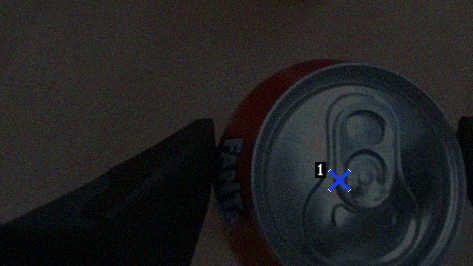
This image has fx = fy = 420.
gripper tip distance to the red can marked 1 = 0.02 m
